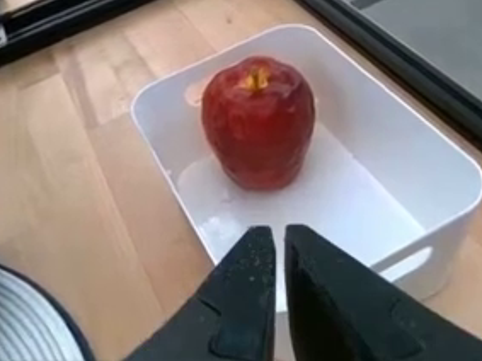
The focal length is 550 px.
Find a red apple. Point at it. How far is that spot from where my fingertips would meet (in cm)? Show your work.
Where the fingertips would meet: pixel (273, 258), depth ~ 10.9 cm
Red apple: pixel (258, 96), depth ~ 33.9 cm
Forward = object depth - fingertip depth = 33.9 - 10.9 = 23.0 cm
Right of the fingertips ~ 1.3 cm
Down from the fingertips ~ -6.0 cm
Straight-line distance = sqrt(forward**2 + right**2 + down**2) = sqrt(23.0**2 + 1.3**2 + (-6.0)**2) = 23.8 cm
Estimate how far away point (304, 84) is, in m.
0.35
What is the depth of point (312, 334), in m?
0.09
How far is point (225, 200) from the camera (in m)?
0.39
